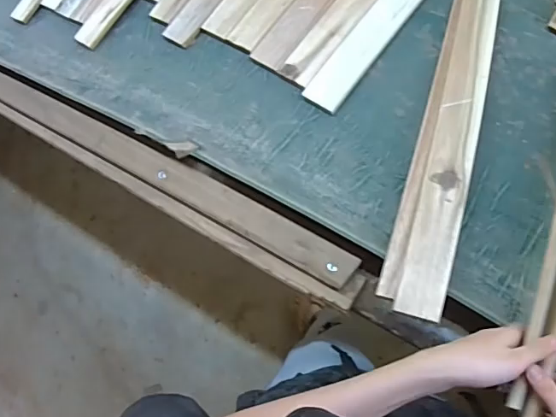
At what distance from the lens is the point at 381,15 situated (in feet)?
2.001

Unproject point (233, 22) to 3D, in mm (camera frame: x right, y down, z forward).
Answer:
(-62, -248, 665)

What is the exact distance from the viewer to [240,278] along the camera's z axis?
4.497 feet

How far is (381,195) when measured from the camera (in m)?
0.562

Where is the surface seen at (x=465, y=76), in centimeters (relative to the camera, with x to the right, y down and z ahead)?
(19.9, -14.9, 53.5)

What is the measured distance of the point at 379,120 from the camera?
1.982 ft

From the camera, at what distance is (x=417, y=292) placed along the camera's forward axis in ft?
1.530

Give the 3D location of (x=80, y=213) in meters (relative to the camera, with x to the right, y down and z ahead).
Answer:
(-0.622, 0.000, 1.577)

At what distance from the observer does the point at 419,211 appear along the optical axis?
49.5 centimetres

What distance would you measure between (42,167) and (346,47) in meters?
1.330

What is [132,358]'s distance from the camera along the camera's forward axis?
4.603ft

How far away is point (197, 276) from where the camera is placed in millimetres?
1411

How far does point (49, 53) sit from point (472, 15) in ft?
1.940

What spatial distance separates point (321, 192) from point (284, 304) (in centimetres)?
81.1

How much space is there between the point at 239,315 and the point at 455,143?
95.1 cm

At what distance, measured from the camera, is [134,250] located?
58.66 inches
